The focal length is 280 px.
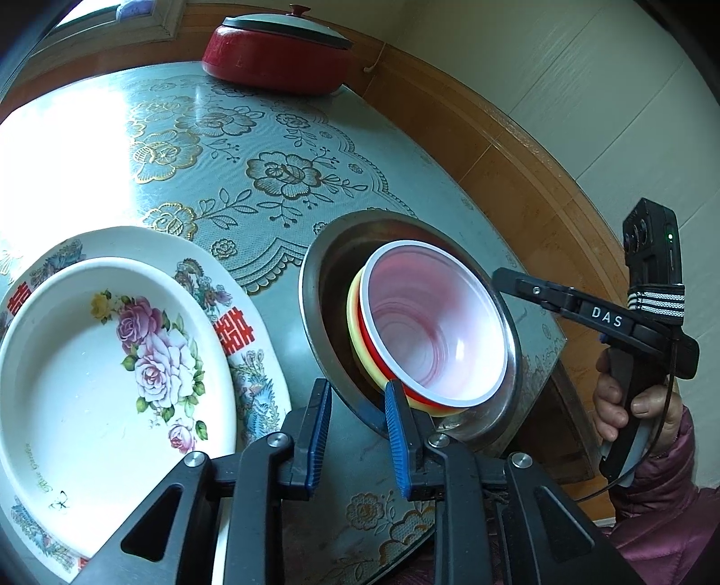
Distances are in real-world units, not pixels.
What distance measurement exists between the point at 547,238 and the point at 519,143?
1.285ft

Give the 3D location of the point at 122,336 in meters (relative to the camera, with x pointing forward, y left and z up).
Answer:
(0.110, 0.130, -0.013)

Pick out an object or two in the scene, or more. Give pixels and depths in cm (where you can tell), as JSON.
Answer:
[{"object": "purple sleeve", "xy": [667, 474]}, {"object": "grey lid", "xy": [289, 27]}, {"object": "floral white plate", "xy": [112, 360]}, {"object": "larger patterned plate", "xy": [234, 333], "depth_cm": 12.4}, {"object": "yellow bowl", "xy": [353, 301]}, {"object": "steel bowl", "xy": [314, 279]}]

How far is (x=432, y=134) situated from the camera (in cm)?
106.6

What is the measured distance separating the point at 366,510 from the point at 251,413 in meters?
0.100

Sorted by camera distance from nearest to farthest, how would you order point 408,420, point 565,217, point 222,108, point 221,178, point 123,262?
1. point 408,420
2. point 123,262
3. point 221,178
4. point 222,108
5. point 565,217

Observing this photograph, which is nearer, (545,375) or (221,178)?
(221,178)

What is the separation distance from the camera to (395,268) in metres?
0.161

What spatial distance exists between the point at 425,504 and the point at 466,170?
47.86 inches

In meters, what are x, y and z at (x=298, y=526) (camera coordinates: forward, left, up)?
(0.123, 0.035, -0.123)

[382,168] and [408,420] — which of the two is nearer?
[408,420]

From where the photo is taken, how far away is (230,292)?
130mm

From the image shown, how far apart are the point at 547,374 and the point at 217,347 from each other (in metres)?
0.371

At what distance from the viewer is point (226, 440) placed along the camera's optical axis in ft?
0.321

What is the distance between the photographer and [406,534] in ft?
0.464

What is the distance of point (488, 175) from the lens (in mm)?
949

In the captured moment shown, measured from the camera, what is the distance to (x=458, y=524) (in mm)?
43

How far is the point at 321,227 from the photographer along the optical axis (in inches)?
9.66
